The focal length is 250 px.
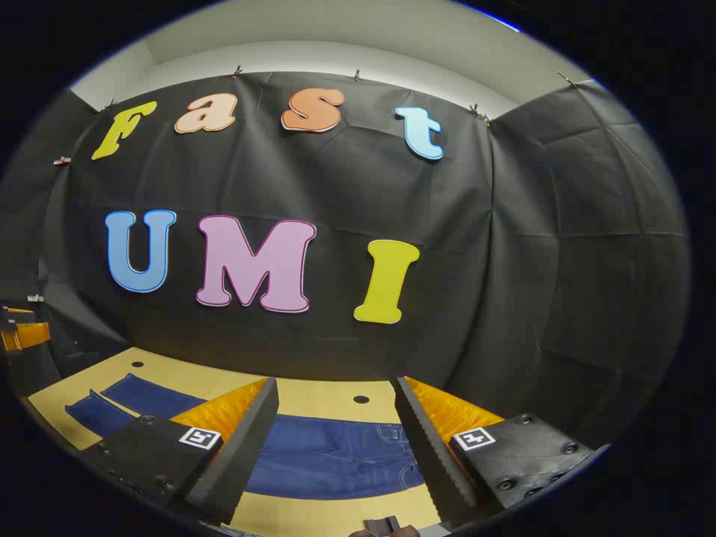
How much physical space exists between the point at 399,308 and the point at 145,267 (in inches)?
35.13

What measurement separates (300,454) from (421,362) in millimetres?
599

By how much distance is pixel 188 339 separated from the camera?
658 mm

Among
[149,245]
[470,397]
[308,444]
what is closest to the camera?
[308,444]

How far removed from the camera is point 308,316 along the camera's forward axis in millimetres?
739

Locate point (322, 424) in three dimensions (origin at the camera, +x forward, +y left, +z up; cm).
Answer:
(52.3, 8.6, -48.4)

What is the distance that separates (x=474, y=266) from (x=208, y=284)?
3.144ft

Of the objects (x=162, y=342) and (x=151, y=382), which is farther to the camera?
(x=162, y=342)

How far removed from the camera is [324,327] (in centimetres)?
75.6

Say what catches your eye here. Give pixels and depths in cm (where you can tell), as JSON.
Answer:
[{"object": "legs", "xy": [146, 397]}, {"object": "black cloth wall", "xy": [320, 186], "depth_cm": 72.1}, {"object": "tabletop", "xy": [305, 514]}]

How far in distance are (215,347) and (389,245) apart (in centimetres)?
72.8

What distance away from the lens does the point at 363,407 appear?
650 millimetres

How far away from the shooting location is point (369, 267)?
2.545 feet

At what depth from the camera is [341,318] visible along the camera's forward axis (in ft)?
2.514

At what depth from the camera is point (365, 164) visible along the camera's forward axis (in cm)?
75.2

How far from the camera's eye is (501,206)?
87.3 cm

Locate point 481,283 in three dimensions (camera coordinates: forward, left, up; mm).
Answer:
(880, -503, -66)

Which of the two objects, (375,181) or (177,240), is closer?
(177,240)
